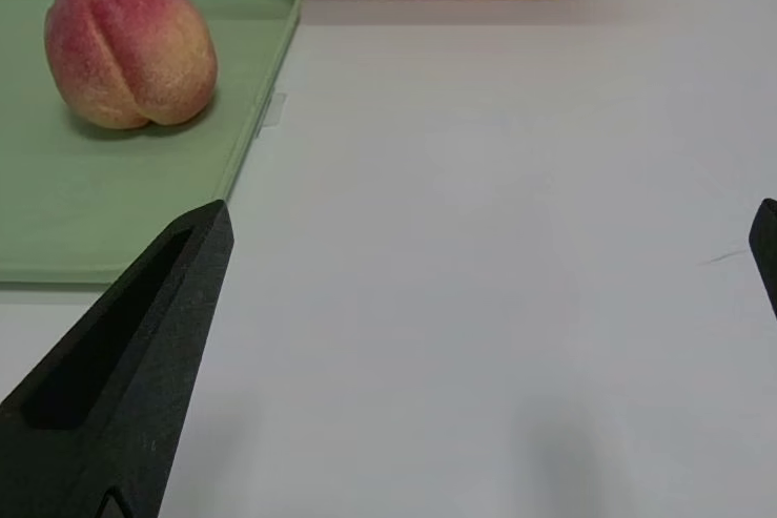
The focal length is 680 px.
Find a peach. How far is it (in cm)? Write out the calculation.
Position in the image: (131, 46)
Edges: (46, 52), (210, 36)
Size in pixels = sqrt((210 - 46)^2 + (52 - 36)^2) = 165 px
Real size: about 6.9 cm
Depth = focal length * real size / size in pixels = 680 * 6.9 / 165 = 28.4 cm
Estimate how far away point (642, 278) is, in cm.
25.9
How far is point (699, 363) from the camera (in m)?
0.230
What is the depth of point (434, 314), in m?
0.246
